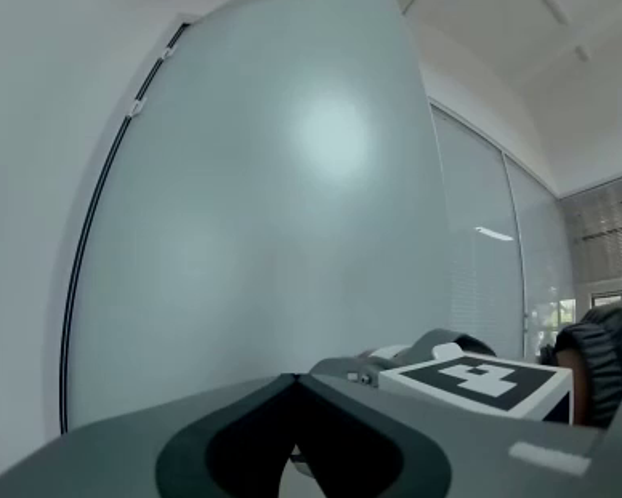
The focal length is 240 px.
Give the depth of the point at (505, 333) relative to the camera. ~106.1 cm.
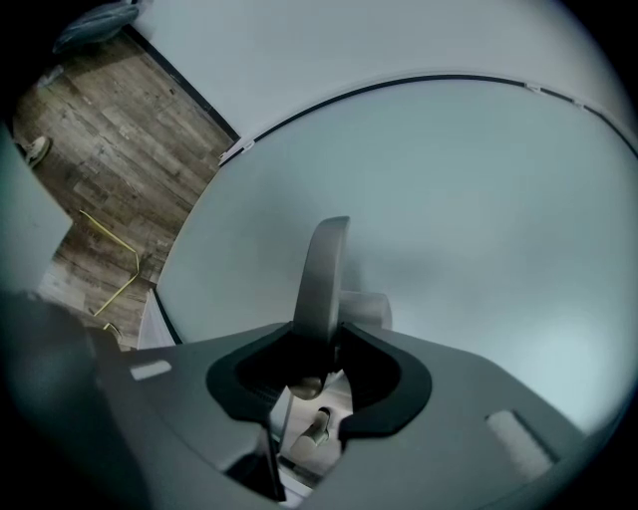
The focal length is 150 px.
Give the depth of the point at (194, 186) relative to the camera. ~73.2 cm.
